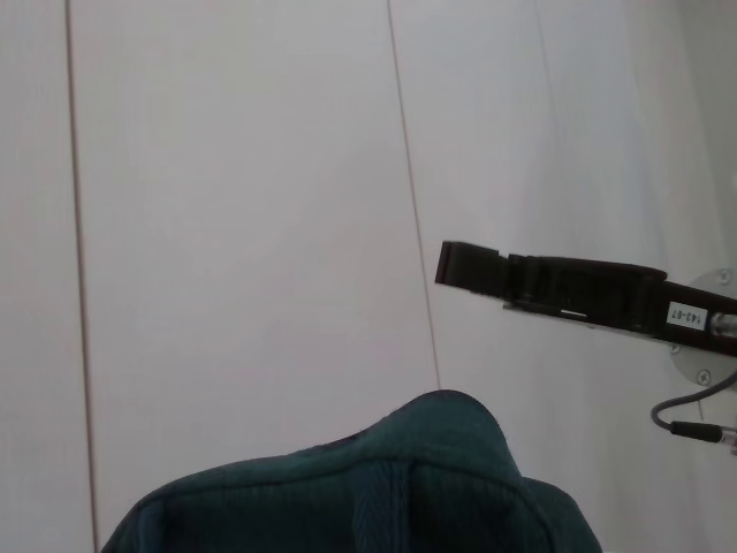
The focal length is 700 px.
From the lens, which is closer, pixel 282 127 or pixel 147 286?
pixel 147 286

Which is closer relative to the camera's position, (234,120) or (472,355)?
(234,120)

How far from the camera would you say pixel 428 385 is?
2.287 feet

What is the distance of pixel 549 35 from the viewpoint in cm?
105.0

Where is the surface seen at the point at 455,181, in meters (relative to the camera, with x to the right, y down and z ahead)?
(0.108, -0.112, 0.800)

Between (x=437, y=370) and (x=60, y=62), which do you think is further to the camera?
(x=437, y=370)

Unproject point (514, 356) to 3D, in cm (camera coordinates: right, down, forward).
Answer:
(17.9, 9.0, 81.9)

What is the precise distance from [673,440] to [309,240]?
762 mm

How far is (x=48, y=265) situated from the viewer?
44.8 centimetres

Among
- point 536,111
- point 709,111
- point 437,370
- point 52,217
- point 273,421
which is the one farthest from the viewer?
point 709,111

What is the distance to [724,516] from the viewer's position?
118.6 cm

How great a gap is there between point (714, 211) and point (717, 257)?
0.102 meters

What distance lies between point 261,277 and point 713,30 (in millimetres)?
1333

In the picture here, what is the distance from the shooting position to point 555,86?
103.0 cm

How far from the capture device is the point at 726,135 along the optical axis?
1.467 m

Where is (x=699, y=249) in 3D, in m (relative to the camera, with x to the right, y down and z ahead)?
(0.644, -0.058, 1.347)

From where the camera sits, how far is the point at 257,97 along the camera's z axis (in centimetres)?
60.3

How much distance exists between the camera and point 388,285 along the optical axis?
0.681 metres

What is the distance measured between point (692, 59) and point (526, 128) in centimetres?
79.3

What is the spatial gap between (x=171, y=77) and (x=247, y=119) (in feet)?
0.236

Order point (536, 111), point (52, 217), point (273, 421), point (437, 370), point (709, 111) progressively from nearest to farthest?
1. point (52, 217)
2. point (273, 421)
3. point (437, 370)
4. point (536, 111)
5. point (709, 111)

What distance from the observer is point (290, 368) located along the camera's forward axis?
57.3 cm

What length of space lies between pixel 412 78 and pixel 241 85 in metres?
0.249
